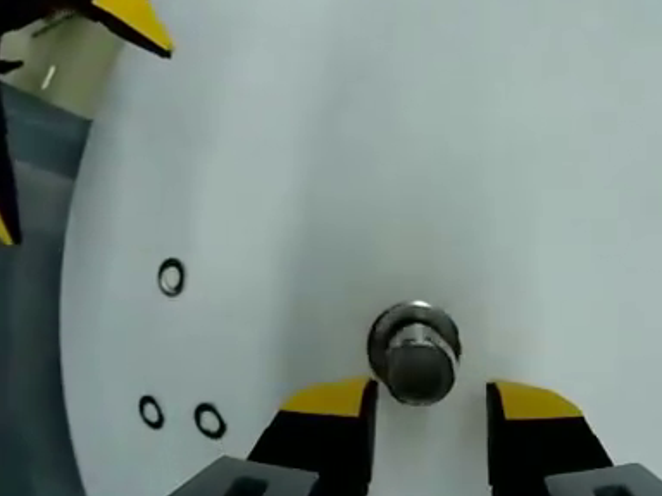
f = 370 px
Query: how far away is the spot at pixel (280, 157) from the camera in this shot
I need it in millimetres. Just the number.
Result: 176
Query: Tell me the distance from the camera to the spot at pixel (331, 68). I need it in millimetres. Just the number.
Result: 179
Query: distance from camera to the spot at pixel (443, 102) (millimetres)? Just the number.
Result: 163
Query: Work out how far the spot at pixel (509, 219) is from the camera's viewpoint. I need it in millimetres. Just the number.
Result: 148
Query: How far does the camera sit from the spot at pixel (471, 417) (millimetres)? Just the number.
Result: 139
